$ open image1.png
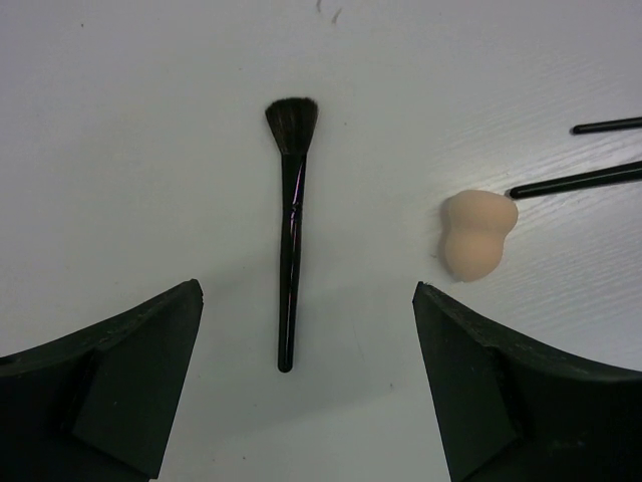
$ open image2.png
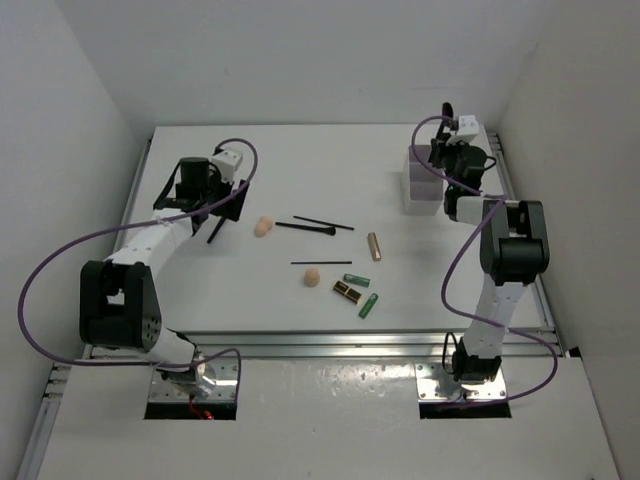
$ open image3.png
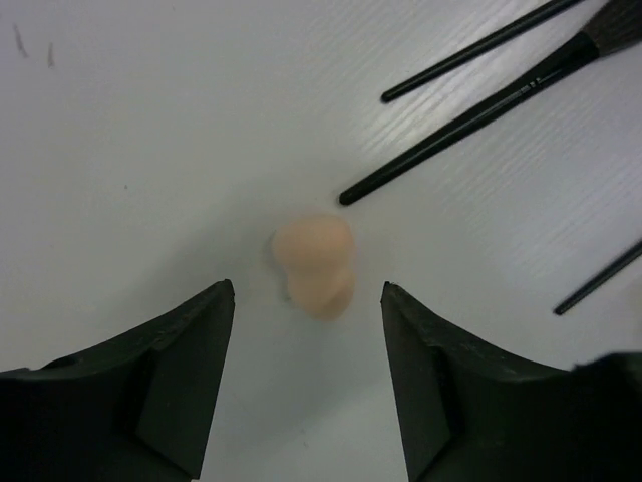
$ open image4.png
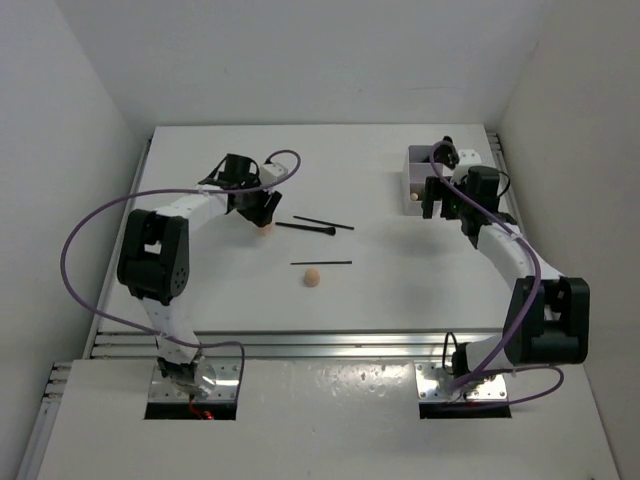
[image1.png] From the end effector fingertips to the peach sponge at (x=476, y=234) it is 5.0 inches.
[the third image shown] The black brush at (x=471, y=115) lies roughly 4.8 inches from the fingertips.
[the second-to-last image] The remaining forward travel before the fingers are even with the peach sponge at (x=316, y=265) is 1.1 inches.
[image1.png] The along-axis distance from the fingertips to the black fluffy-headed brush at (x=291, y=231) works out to 3.9 inches.
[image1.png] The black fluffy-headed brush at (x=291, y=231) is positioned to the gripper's left.
